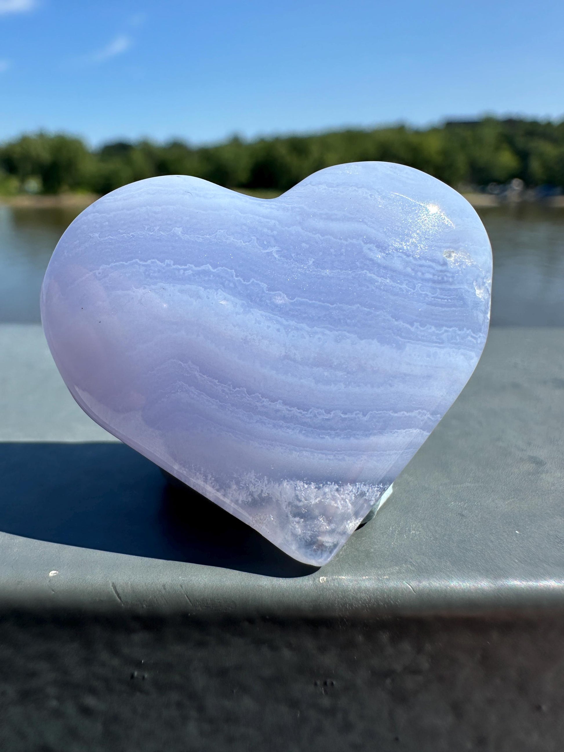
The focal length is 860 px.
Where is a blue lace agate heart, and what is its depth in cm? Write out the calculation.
Position in the image: (273, 336)
Edges: (47, 333), (487, 333)
Size in pixels = 487 - 47 = 440 px
Real size ≈ 5.8 cm
Depth = focal length × real size / size in pixels = 860 × 5.8 / 440 = 11.3 cm
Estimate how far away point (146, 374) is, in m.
0.113
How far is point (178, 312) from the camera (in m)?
0.112
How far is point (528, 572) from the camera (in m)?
0.114
